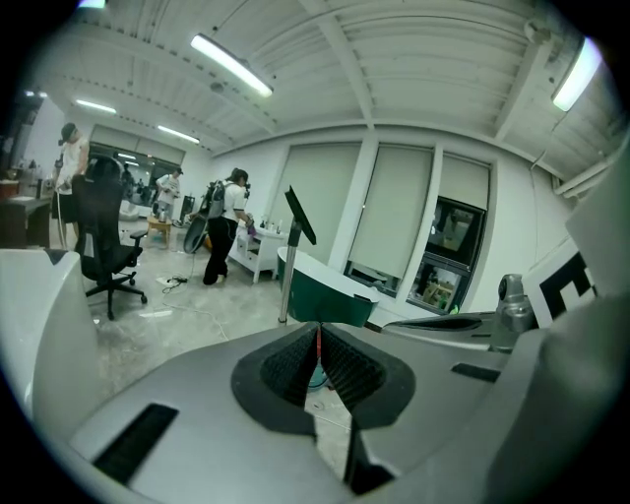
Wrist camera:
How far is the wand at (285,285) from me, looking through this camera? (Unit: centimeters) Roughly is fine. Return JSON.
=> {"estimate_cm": 55}
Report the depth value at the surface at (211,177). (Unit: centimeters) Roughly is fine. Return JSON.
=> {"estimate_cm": 423}
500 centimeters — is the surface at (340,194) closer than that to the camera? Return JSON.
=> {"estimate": true}
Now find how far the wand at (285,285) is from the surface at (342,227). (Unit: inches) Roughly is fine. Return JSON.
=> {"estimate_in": 64}
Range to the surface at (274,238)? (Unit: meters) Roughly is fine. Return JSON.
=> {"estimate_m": 2.19}
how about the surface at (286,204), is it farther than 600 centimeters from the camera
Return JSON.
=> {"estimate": false}
